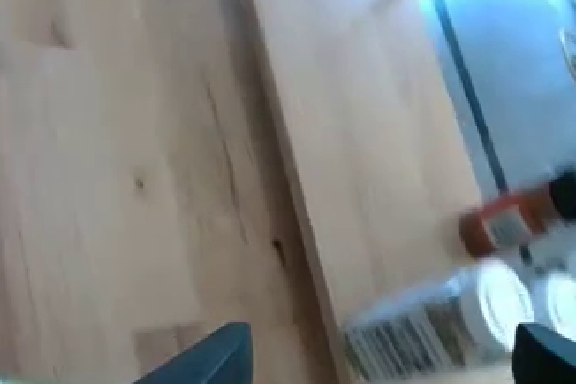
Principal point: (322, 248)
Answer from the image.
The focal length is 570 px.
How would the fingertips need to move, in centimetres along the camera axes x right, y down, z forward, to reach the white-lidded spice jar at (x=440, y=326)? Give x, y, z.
[4.6, 2.1, 18.7]
